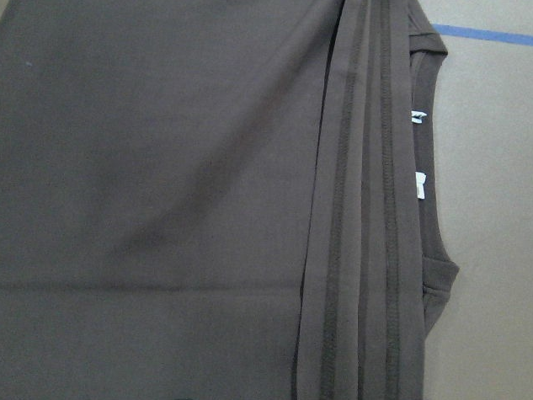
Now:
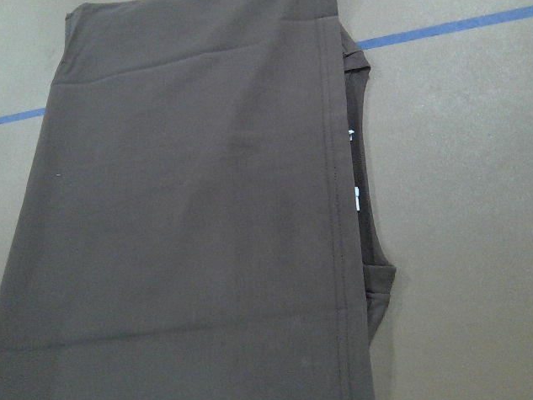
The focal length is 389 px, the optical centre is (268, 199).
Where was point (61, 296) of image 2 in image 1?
[18, 224]
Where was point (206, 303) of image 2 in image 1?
[233, 268]
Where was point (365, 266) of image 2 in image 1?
[426, 258]
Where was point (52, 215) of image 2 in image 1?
[16, 116]
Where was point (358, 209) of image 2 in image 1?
[421, 196]
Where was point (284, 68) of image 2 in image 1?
[352, 26]
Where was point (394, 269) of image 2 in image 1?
[455, 267]
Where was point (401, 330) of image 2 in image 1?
[457, 332]
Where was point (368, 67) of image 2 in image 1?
[445, 53]
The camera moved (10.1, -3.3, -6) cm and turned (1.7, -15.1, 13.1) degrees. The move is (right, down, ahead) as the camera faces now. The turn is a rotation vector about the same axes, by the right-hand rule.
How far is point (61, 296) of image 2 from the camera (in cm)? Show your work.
Same point in image 1: (18, 224)
Lens distortion: small
Corrected for the turn = (18, 224) rotated by (-1.7, 15.1, -13.1) degrees = (155, 271)
Parallax in x = 155 − 61 = 94 px
Pixels from centre = 155 − 268 = -113 px
Depth = (focal length × move right − pixels from centre × move ahead) / parallax = (389 × 10.1 − (-113) × (-6)) / 94 = (3928.9 − 678) / 94 = 3250.9 / 94 = 34.6 cm
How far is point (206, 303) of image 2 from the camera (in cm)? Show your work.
Same point in image 1: (233, 268)
Lens distortion: small
Corrected for the turn = (233, 268) rotated by (-1.7, 15.1, -13.1) degrees = (354, 276)
Parallax in x = 354 − 206 = 148 px
Pixels from centre = 354 − 268 = 86 px
Depth = (focal length × move right − pixels from centre × move ahead) / parallax = (389 × 10.1 − 86 × (-6)) / 148 = (3928.9 − (-516)) / 148 = 4444.9 / 148 = 30.0 cm
